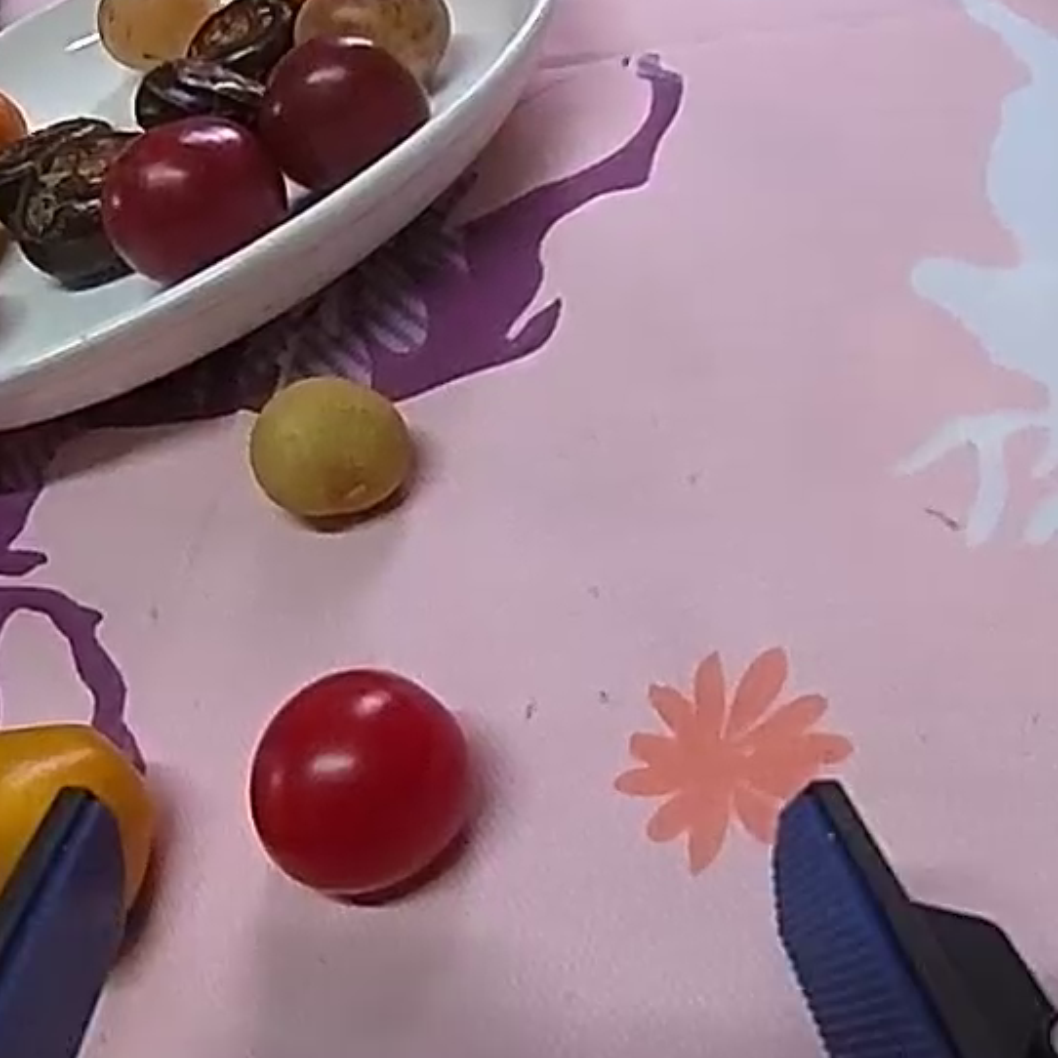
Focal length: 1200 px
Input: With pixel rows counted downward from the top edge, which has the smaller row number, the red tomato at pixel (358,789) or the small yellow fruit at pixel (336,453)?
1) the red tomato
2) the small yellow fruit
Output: 2
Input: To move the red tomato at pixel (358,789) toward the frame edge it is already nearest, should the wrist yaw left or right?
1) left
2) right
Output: 2
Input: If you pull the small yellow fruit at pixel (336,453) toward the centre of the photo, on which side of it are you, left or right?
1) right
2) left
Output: 1
